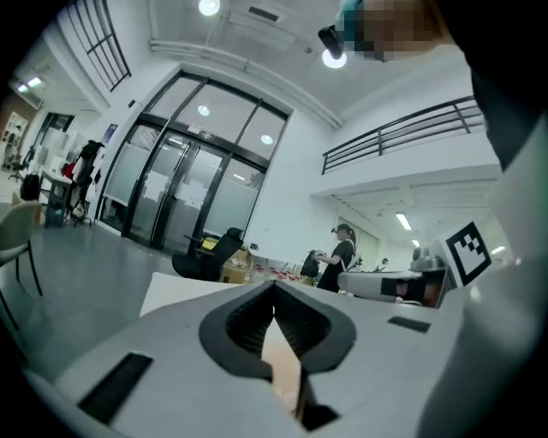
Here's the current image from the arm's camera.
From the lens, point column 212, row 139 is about 2.26 m away.
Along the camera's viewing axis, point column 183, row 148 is 2.05 m out.
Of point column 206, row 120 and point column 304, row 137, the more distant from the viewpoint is point column 304, row 137.
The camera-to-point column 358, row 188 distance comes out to 2.13 m.
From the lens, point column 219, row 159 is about 2.41 m away.
